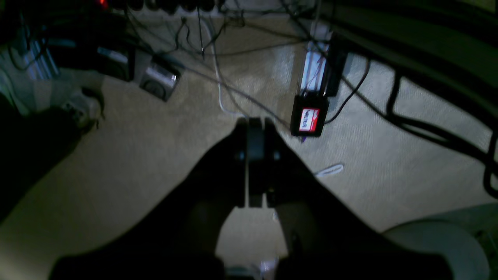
**Please verify whether the lens is less than 100 cm from pixel (85, 125).**
yes

**How far is pixel (399, 180) from me, looking through this camera (cm)?**
89.5 cm

**Pixel (399, 180) from the red label at (309, 120), distance (cm)?**
54.5 cm

**What's the range from the camera to pixel (316, 147) (cm)?**
83.4 cm

**distance pixel (134, 182) and pixel (253, 60)
[cm]**
73.8 cm

**Estimate depth: the red label at (309, 120). [cm]**
67.1 cm

**Does the camera see pixel (115, 211) from a shorter distance than pixel (253, 60)?**
no

